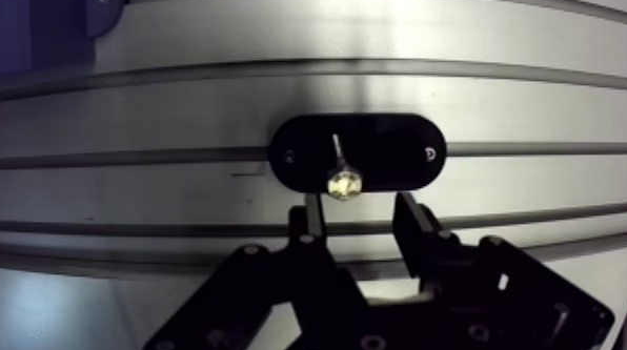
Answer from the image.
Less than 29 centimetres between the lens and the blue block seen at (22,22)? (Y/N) Y
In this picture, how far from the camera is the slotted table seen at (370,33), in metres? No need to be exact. About 0.22 metres from the camera.
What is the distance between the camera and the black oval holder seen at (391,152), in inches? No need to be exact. I'd estimate 9 inches.
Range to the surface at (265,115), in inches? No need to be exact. Estimated at 9 inches.
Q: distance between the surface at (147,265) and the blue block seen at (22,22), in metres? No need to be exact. They're about 0.18 metres apart.
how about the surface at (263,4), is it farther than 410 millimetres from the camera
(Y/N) N
